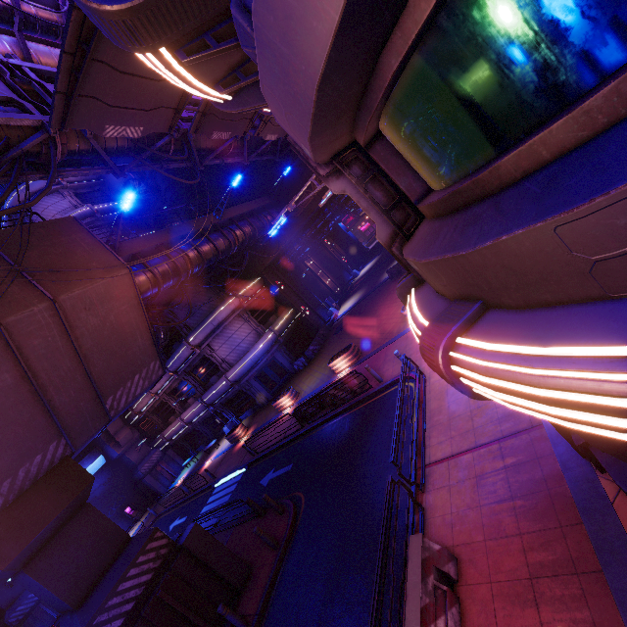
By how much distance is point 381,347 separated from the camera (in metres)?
17.8

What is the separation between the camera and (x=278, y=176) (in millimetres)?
27422

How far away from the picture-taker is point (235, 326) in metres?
28.3

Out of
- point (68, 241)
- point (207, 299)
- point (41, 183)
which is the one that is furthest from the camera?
point (41, 183)

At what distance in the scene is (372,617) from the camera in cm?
532

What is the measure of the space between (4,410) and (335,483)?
1042 centimetres

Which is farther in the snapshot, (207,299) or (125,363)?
(207,299)

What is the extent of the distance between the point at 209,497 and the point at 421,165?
25.0 meters

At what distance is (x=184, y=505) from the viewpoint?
25.3 m

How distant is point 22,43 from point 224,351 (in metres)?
21.8

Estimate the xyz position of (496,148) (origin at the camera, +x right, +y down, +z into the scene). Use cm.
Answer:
(145, -131, 248)

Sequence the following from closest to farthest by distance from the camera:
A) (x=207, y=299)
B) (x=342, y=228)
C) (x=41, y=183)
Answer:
(x=207, y=299) → (x=41, y=183) → (x=342, y=228)

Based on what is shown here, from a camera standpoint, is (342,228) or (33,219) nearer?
(33,219)

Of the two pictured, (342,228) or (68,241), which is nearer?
(68,241)

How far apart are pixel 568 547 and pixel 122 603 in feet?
37.8

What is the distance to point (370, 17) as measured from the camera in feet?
6.37

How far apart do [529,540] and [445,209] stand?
6.14m

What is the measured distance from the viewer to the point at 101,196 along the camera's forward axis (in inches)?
1421

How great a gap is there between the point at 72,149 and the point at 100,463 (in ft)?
119

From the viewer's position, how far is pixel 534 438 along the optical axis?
22.7 ft

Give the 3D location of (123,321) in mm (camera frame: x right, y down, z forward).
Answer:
(-7100, 312, 11742)

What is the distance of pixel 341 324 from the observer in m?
29.7

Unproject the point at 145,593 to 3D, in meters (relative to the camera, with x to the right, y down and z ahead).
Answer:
(-5.13, 8.55, 9.58)
